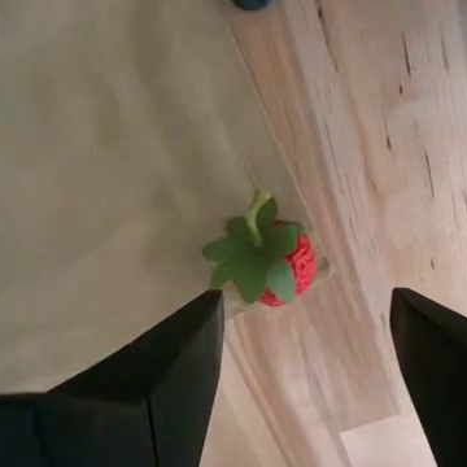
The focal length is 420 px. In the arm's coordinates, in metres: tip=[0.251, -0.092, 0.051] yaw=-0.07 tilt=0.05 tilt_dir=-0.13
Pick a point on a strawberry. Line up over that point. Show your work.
Strawberry: pixel (262, 257)
Spot straight below the gripper: (295, 248)
Offset right in the image ~ -0.011 m
Offset up in the image ~ -0.004 m
Image right, in the arm's axes = (cos(yaw), sin(yaw)) = (cos(-0.07), sin(-0.07)) = (0.998, -0.070)
Image up, in the arm's axes = (-sin(yaw), cos(yaw)) = (0.070, 0.998)
Move = offset right * image right + offset up * image up = -0.011 * (0.998, -0.070) + (-0.004) * (0.070, 0.998) = (-0.011, -0.003) m
Target = tip + move = (0.251, -0.092) + (-0.011, -0.003) = (0.240, -0.095) m
Length of the move = sqrt((-0.011)**2 + (-0.003)**2) = 0.011 m
Lined up before the move (within 0.02 m)? 0.011 < 0.02, so yes
